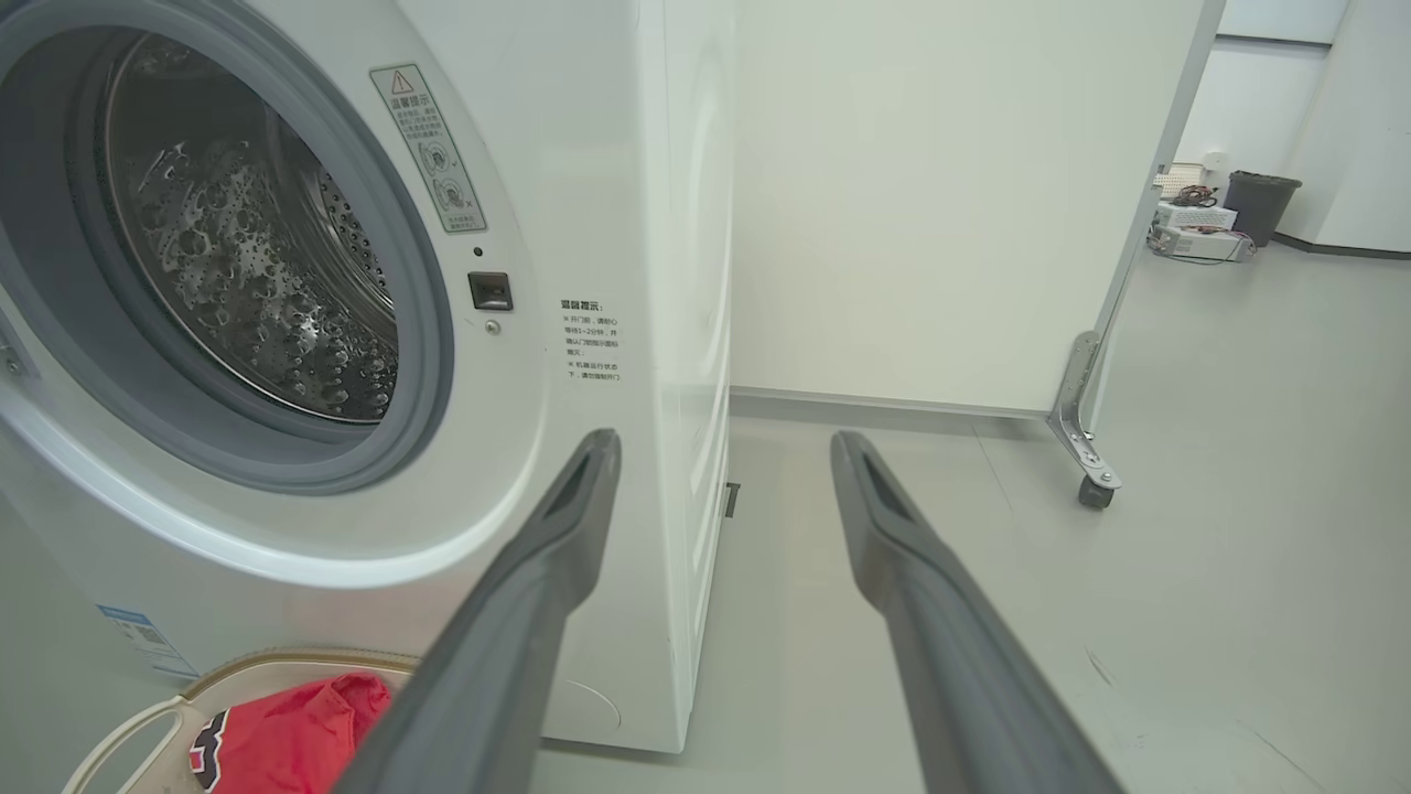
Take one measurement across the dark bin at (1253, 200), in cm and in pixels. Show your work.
True span ≈ 27.3 cm
Opposite edges: (1229, 186), (1281, 216)
Span in pixels = sqrt((1281 - 1229)^2 + (216 - 186)^2) = 60 px
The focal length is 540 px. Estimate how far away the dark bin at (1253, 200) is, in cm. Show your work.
Distance = focal length * true span / span in pixels = 540 * 27.3 / 60 = 245.7 cm
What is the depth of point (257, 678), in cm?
43.0
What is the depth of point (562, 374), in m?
0.286
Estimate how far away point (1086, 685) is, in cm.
56.3
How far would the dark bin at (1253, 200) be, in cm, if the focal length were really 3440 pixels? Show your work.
Distance = focal length * true span / span in pixels = 3440 * 27.3 / 60 = 1565.2 cm
